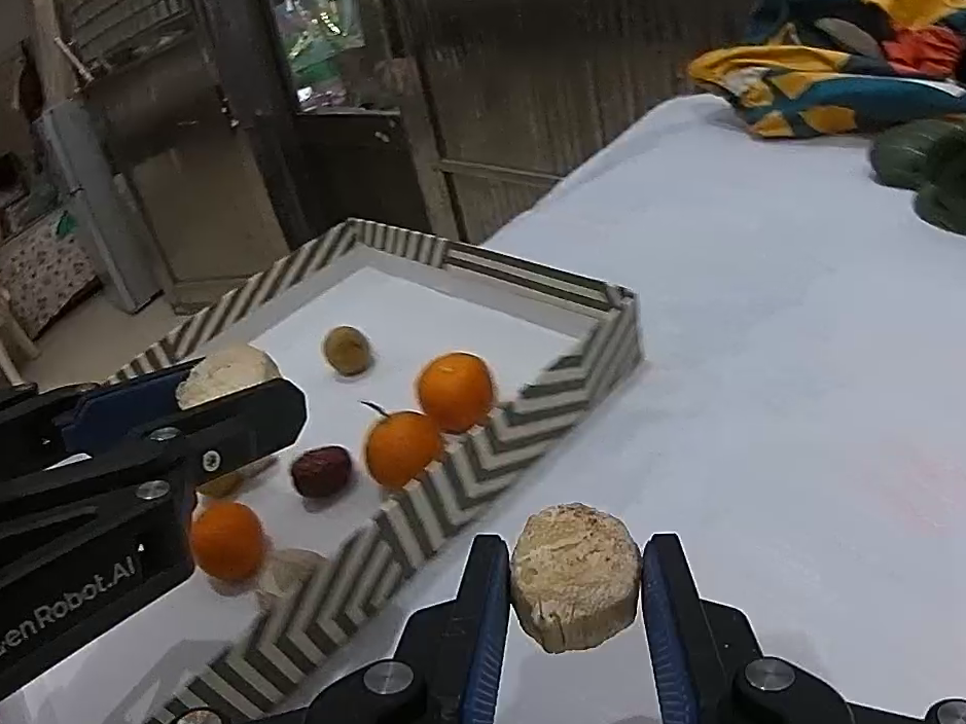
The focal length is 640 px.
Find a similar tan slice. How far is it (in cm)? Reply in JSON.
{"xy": [576, 576], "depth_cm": 11.2}
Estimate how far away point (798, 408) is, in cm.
25.3
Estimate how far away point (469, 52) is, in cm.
96.0
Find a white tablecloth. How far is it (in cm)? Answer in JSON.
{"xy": [918, 407], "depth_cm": 24.1}
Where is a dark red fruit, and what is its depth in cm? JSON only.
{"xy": [322, 472], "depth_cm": 24.3}
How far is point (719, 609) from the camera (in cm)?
9.7
